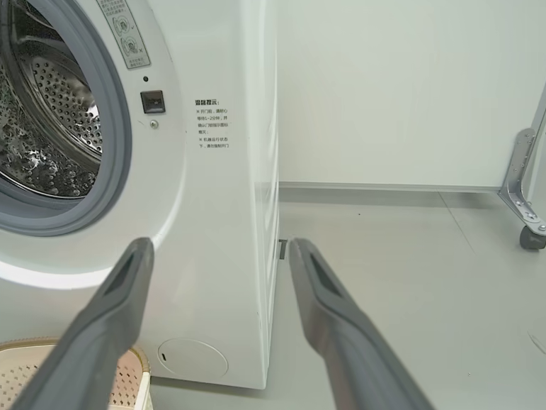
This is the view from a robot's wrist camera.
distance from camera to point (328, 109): 89.7 centimetres
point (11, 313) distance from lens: 46.8 centimetres
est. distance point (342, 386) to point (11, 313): 58.7 centimetres
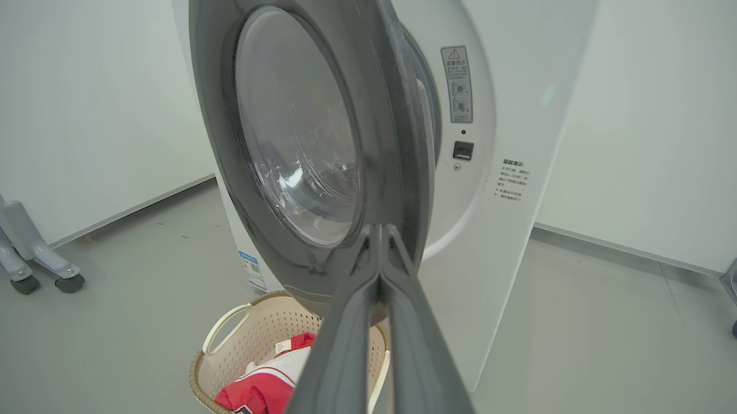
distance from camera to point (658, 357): 58.0 centimetres
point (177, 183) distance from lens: 110.7 centimetres
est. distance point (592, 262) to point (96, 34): 162.2 centimetres
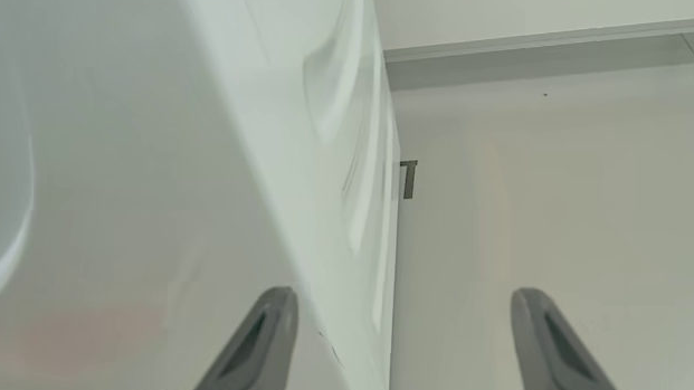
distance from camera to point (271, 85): 24.5 centimetres
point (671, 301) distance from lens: 50.1 centimetres
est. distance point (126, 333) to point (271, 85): 16.7 centimetres
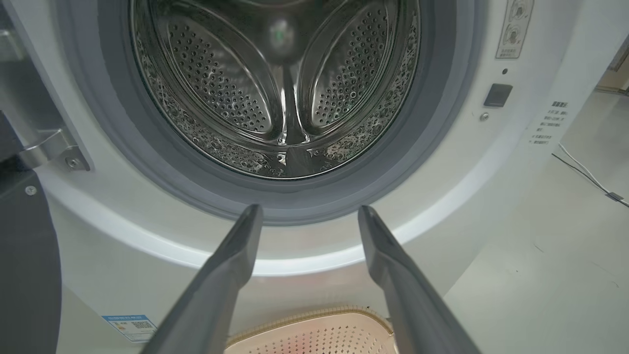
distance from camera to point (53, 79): 17.1 centimetres
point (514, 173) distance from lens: 26.4 centimetres
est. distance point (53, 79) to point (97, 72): 3.4 centimetres
